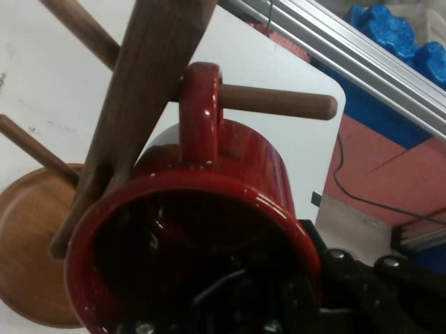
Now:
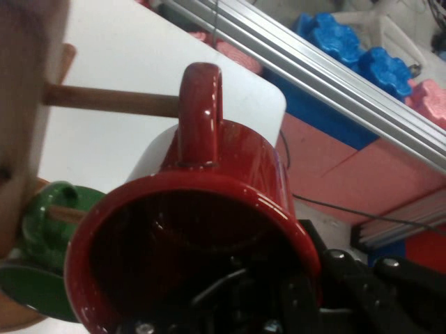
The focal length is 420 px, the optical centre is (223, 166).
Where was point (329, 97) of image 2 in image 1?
[383, 93]
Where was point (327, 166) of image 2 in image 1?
[372, 164]
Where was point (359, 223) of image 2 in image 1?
[402, 224]
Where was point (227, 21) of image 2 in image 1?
[282, 12]
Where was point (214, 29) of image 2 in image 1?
[269, 21]
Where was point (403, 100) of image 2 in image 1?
out of view
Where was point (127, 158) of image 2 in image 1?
hidden
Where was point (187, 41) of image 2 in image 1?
[246, 32]
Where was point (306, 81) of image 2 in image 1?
[359, 76]
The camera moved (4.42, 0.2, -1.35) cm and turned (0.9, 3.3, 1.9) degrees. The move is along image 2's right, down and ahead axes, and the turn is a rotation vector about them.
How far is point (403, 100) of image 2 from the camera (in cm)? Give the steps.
Same point in image 1: out of view, so can't triangulate
Depth ~ 98.2 cm
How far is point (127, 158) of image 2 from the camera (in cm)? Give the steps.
Same point in image 1: hidden, so can't triangulate
Depth ~ 49.6 cm
